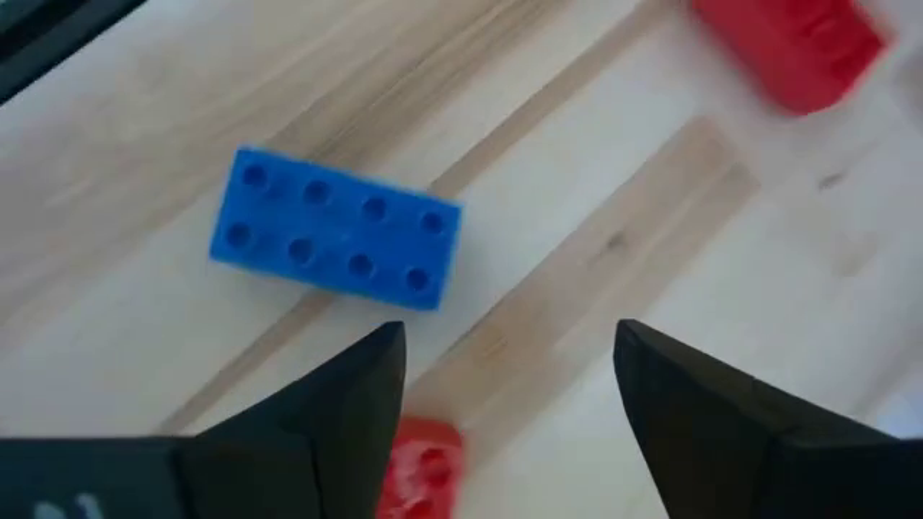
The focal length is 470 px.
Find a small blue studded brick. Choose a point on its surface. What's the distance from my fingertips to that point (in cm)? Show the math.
Where the fingertips would meet: pixel (512, 339), depth ≈ 10.9 cm
Small blue studded brick: pixel (322, 228), depth ≈ 11.7 cm
Forward = object depth - fingertip depth = 11.7 - 10.9 = 0.8 cm
Right of the fingertips ≈ -4.7 cm
Down from the fingertips ≈ -2.6 cm
Straight-line distance = sqrt(forward^2 + right^2 + down^2) = sqrt(0.8^2 + (-4.7)^2 + (-2.6)^2) = 5.4 cm
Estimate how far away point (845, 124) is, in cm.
18.0
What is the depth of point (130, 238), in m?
0.136
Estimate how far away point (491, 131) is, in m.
0.155
